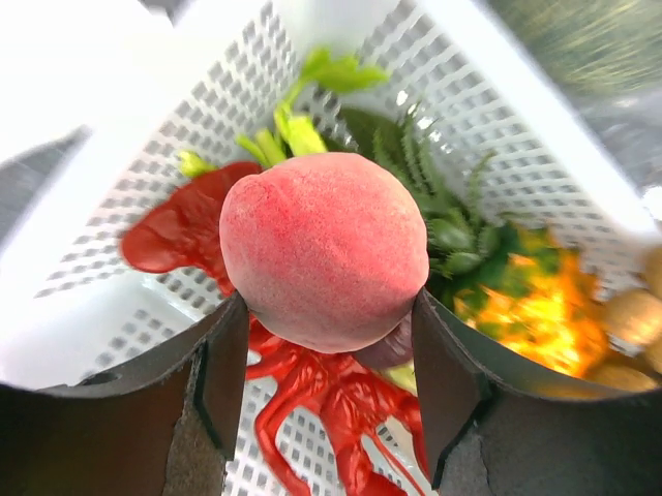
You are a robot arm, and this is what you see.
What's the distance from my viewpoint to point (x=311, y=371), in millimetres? 233 mm
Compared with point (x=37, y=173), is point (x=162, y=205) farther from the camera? no
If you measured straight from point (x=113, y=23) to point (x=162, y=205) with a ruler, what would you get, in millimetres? 99 mm
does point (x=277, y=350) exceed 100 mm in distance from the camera yes
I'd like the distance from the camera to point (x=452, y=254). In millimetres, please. 213 mm
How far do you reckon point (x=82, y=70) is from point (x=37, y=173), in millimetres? 79 mm
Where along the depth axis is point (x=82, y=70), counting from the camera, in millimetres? 212 mm
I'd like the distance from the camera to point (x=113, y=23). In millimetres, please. 209 mm
